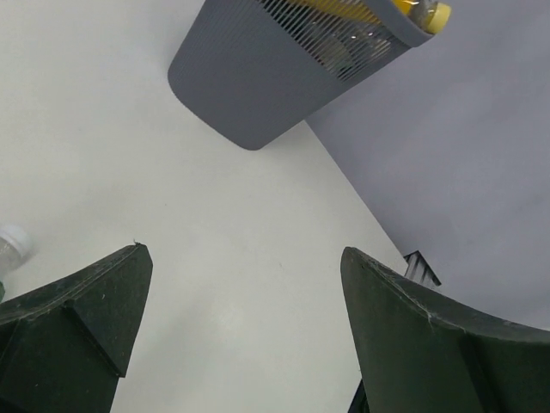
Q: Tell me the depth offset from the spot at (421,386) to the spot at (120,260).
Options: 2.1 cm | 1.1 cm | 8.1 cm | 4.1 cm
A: 4.1 cm
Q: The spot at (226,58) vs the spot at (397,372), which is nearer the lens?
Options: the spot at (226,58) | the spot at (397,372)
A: the spot at (397,372)
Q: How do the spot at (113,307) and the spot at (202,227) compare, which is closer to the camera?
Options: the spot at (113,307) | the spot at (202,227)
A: the spot at (113,307)
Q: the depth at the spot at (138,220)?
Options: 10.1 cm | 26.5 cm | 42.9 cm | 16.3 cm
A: 42.9 cm
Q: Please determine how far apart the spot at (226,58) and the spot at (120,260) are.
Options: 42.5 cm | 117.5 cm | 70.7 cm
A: 42.5 cm
